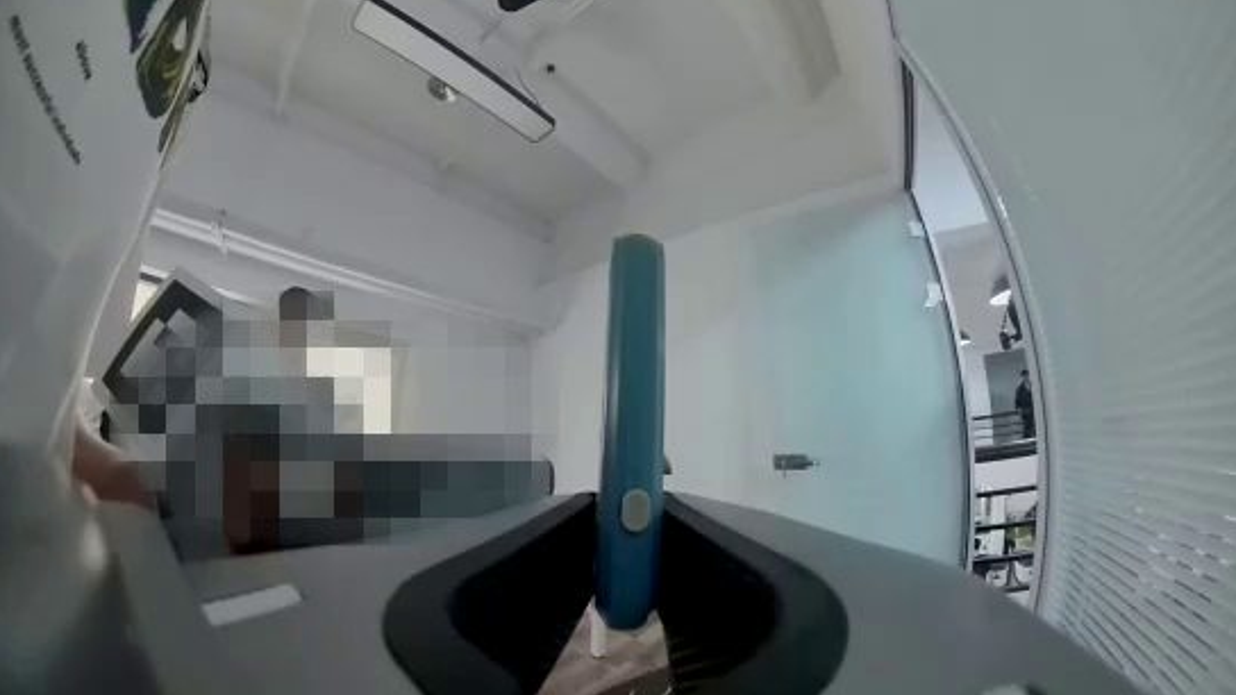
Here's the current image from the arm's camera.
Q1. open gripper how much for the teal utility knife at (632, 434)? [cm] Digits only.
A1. 1.6

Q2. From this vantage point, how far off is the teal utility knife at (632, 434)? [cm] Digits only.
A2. 8.8

